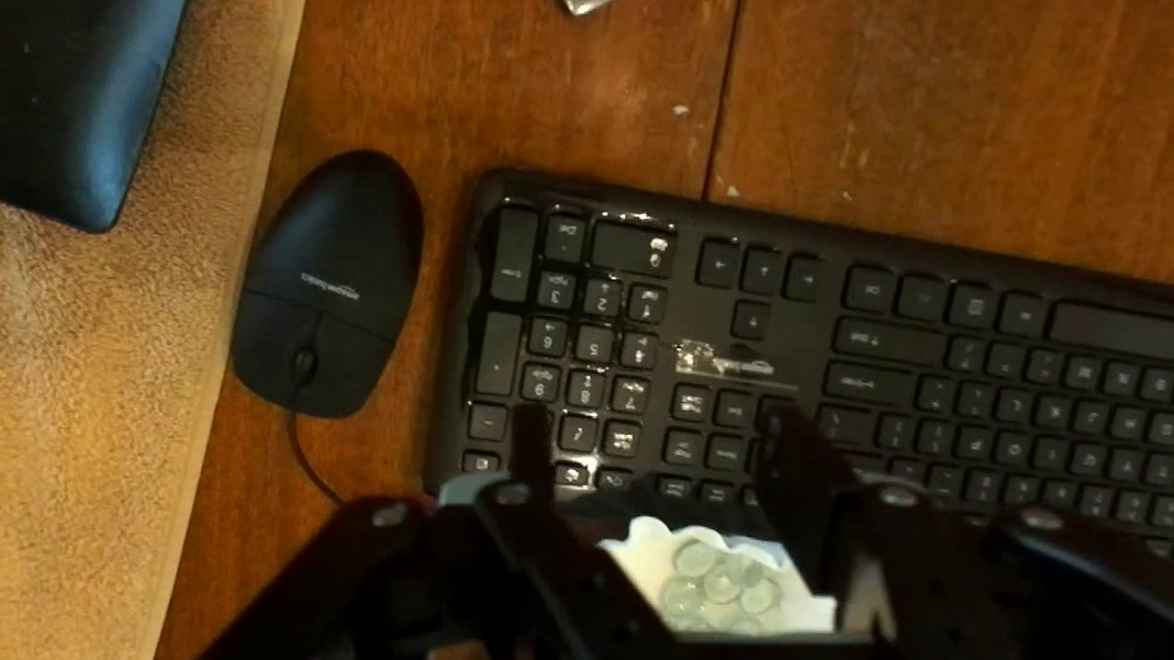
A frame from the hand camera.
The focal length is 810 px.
Operator: I'd like to know the width of the black mouse.
Options: 3.9 centimeters | 2.5 centimeters | 6.1 centimeters | 1.6 centimeters
Robot: 6.1 centimeters
Operator: What is the longest measurement of the black mouse?
Options: 10.5 centimeters | 48.8 centimeters | 22.7 centimeters | 105.0 centimeters
Robot: 10.5 centimeters
Operator: Taking depth into account, what's the distance between the black mouse @ (337, 255) and the keyboard @ (991, 370)?
Options: 27.9 centimeters | 13.0 centimeters | 6.1 centimeters
Robot: 27.9 centimeters
